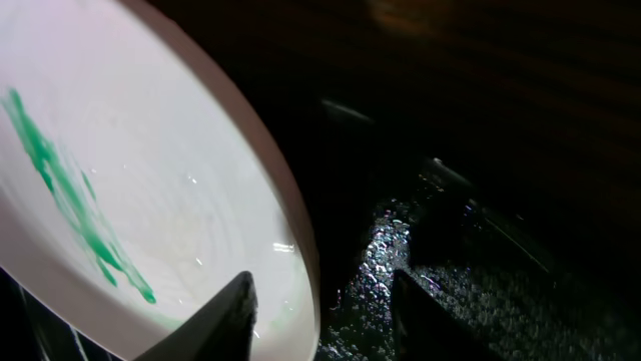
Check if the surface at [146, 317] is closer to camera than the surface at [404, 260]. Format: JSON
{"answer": false}
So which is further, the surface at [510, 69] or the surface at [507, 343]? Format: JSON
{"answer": "surface at [507, 343]"}
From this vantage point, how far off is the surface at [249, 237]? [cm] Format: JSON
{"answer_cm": 11.9}
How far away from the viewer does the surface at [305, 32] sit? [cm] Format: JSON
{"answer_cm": 9.4}
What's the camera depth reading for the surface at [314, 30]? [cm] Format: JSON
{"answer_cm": 9.3}
